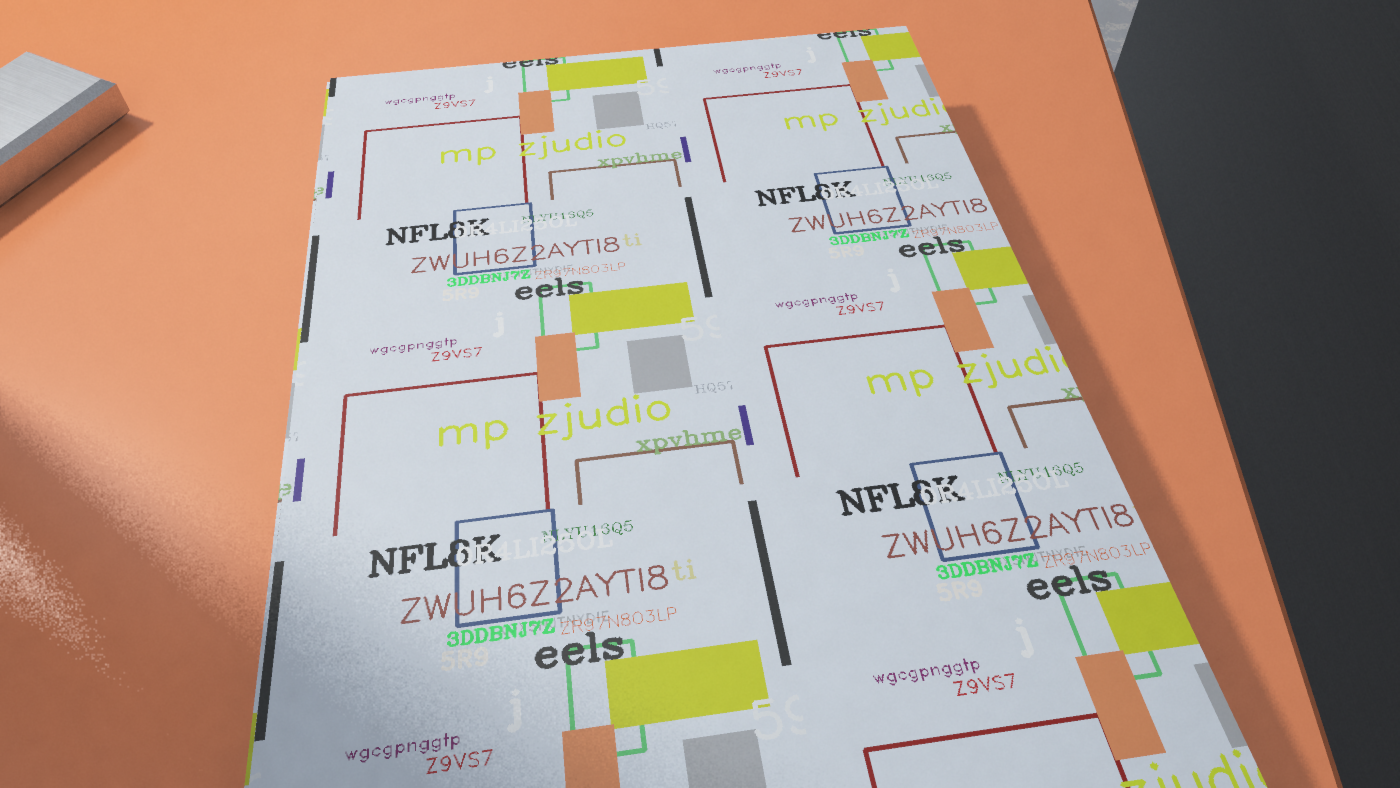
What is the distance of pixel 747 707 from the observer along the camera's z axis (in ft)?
0.508

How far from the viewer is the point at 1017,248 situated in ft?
0.794

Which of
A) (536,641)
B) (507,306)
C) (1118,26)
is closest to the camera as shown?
(536,641)

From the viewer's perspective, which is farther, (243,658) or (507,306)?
(507,306)

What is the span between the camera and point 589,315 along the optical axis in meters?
0.203

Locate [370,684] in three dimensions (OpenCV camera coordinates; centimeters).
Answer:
(-4.8, 4.3, 15.7)

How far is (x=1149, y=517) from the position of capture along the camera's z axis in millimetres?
197

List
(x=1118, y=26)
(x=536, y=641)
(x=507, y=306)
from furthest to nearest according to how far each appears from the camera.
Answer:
(x=1118, y=26) → (x=507, y=306) → (x=536, y=641)

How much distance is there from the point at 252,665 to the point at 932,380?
127 millimetres

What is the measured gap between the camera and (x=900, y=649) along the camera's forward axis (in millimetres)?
160

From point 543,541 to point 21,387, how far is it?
0.125 metres

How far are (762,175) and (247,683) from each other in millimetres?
139

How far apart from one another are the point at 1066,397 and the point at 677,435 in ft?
0.228

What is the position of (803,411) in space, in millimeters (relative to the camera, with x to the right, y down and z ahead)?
(18, 3, 188)

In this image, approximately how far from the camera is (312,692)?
15.7 centimetres

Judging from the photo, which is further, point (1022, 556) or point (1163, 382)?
point (1163, 382)

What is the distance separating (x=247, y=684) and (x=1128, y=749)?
0.454 feet

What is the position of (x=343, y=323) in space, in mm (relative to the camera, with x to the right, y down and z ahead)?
(-67, -13, 202)

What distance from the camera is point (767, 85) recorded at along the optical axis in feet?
0.815

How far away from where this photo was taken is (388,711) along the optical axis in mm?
155

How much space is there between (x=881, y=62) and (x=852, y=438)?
112mm

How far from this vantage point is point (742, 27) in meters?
0.298
